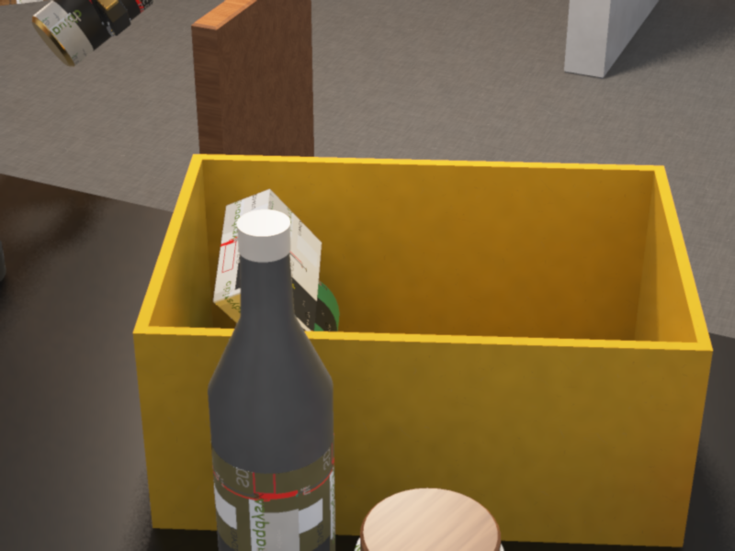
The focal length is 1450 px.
Operator: How far is the bottle at <271, 410> from where the picture was taken (inches)? Round it.
Robot: 33 in
Operator: From the camera's point of view, how much farther is the spot at <164, 174> than the spot at <640, 314> (inches)? Round it.
Robot: 64 in
Operator: Depth estimate for the spot at <203, 483>, please. In inches, please. Round it.
Robot: 40 in
Operator: Which sits further from the lens, the spot at <481, 295> or the spot at <150, 376>?
Robot: The spot at <481, 295>
Operator: How much distance separates the camera from the spot at <347, 320> (inches)? Round it.
Robot: 49 in
Operator: At what distance from the camera does the spot at <363, 531> appear (inches)? Round it.
Robot: 33 in
Operator: Taking depth into account, what's the distance between the spot at <363, 531> and the bottle at <271, 410> (inches)? Round it.
Robot: 4 in
